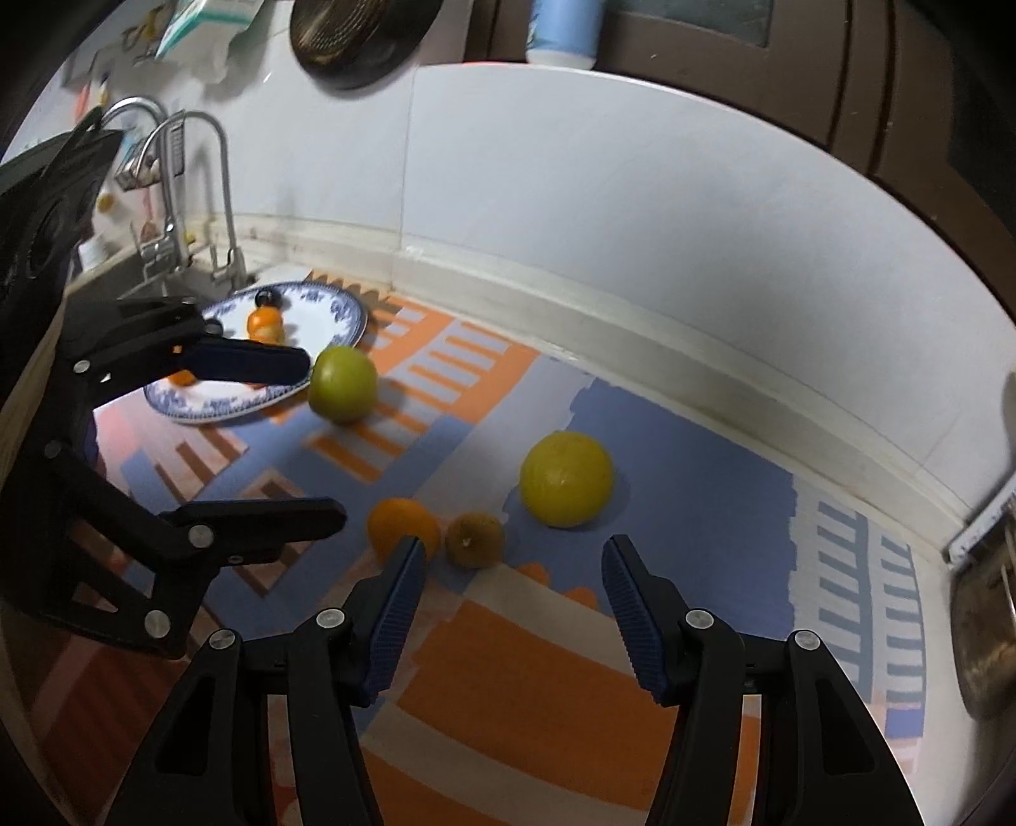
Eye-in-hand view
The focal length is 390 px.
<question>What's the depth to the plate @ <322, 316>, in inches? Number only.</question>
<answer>12.6</answer>
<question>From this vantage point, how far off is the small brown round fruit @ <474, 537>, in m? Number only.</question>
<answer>0.172</answer>
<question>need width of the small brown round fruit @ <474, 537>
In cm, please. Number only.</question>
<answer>2.7</answer>
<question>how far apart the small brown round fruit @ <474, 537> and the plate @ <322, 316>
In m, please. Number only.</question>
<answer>0.268</answer>
